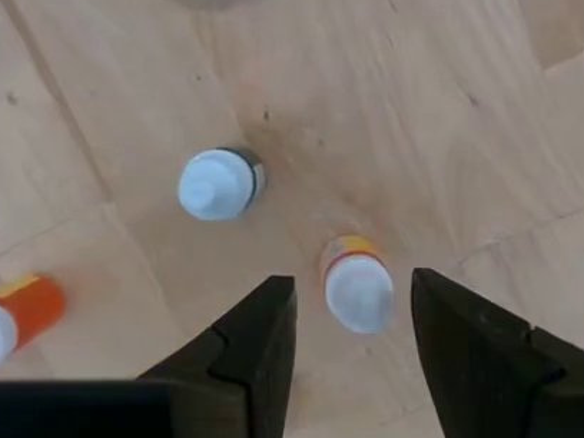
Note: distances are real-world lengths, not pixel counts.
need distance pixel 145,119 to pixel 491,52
108 mm
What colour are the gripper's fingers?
The gripper's fingers are black.
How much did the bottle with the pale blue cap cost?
Can't tell from the photo.
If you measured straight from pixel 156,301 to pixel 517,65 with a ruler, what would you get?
135 mm
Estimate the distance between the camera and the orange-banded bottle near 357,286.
110 mm
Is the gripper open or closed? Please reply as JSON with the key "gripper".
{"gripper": "open"}
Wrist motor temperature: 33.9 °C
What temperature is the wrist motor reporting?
The wrist motor is reporting 33.9 °C.
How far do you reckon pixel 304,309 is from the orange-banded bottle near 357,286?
45 mm
